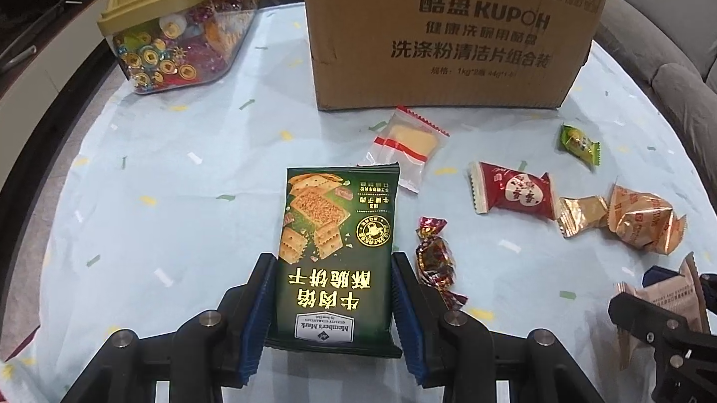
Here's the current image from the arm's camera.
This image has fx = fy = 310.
Would it be wrong to deny that the red candy at x=497, y=187 is to the left of the green cracker packet at x=336, y=241, from the camera's perspective?
no
Starting at the green cracker packet at x=336, y=241 in the picture, which horizontal direction leads toward the red candy at x=497, y=187, left or right?
right
